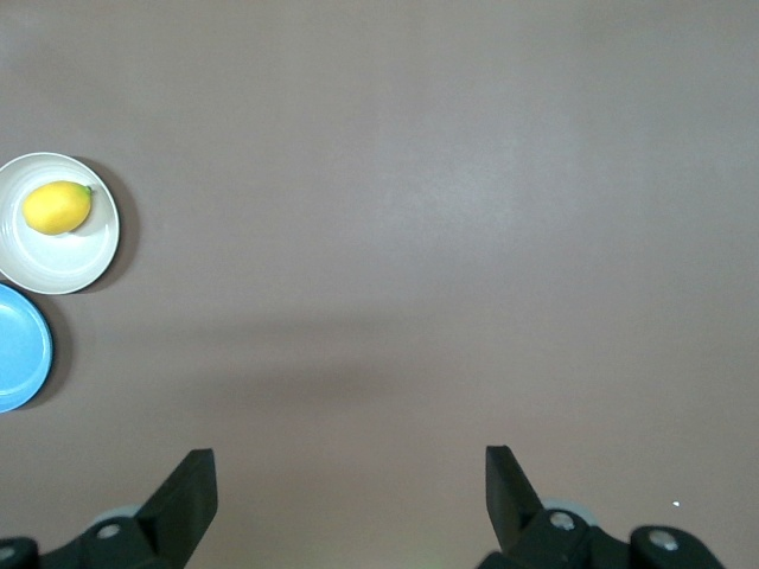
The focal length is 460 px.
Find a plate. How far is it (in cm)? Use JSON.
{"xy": [43, 263], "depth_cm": 66.5}
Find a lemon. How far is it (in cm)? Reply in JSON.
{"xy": [56, 208], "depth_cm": 60.0}
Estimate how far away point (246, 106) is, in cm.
63.7
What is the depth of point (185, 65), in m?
0.634
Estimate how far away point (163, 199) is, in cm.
65.4
